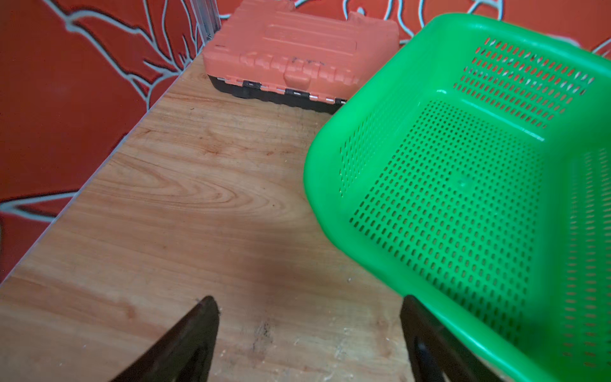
nearer the camera, the orange toolbox at [298, 53] or the spot at pixel [103, 208]:
The spot at pixel [103, 208].
the spot at pixel [470, 82] camera distance:
30.0 centimeters.
the green perforated basket at [463, 181] depth from viewpoint:
25.5 centimeters.
the spot at pixel [66, 173] or the spot at pixel [305, 352] in front:
The spot at pixel [305, 352].
more distant: the spot at pixel [543, 64] or the spot at pixel [360, 279]:
The spot at pixel [543, 64].
viewer distance to the spot at pixel [117, 230]:
21.1 centimeters.
d(the green perforated basket at [463, 181], the orange toolbox at [298, 53]):
25.7 centimeters.
